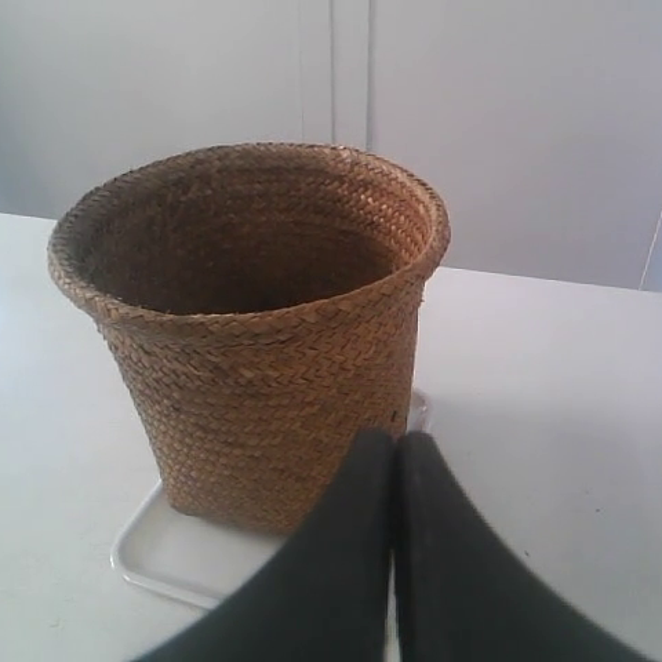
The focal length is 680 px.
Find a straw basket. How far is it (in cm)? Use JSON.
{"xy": [251, 333], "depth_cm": 36.3}
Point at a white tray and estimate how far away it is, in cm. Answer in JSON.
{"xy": [163, 559], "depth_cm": 51.1}
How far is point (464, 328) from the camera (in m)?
0.766
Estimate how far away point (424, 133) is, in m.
1.121
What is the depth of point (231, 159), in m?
0.572
